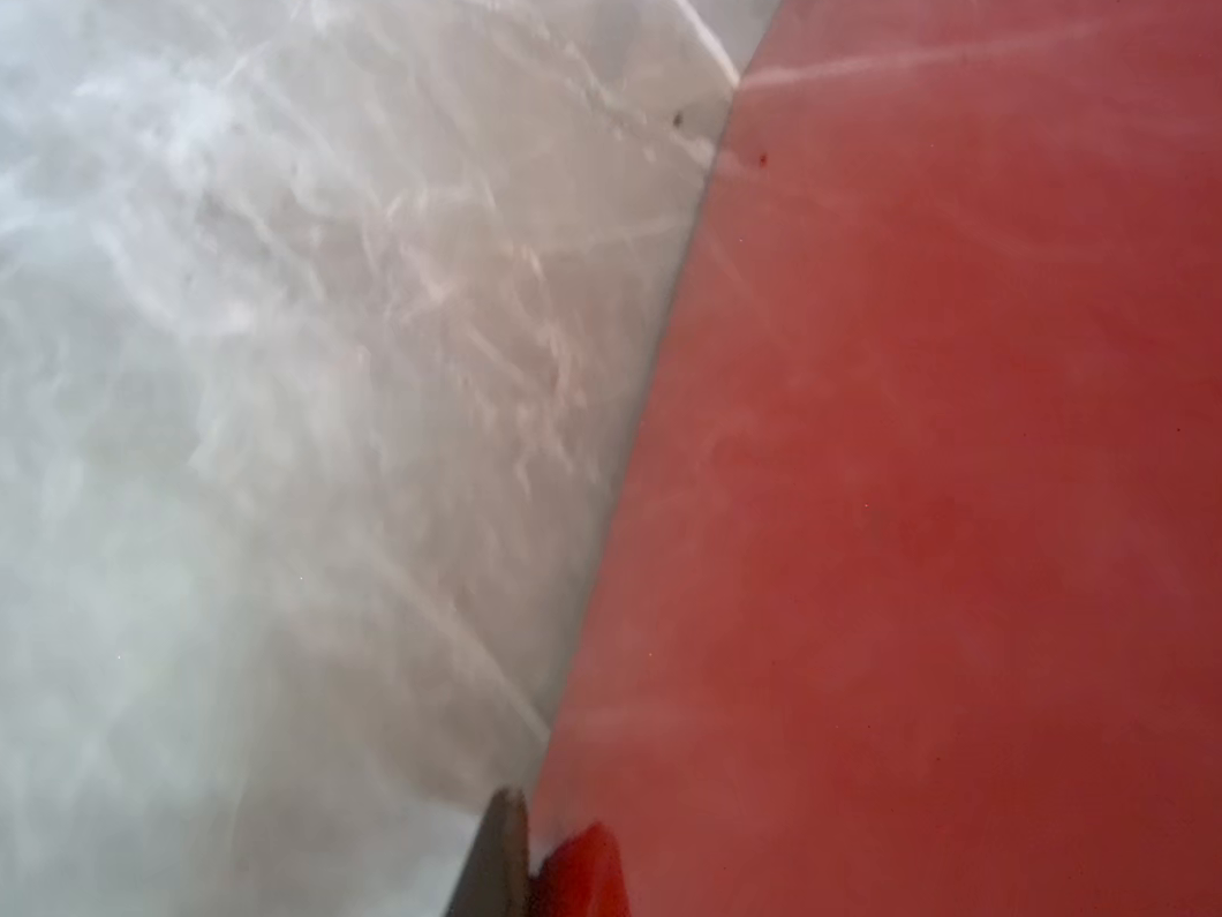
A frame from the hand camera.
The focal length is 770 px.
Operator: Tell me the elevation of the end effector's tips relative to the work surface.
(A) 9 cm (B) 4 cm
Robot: B
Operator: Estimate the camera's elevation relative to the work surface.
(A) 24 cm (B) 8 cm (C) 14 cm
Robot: C
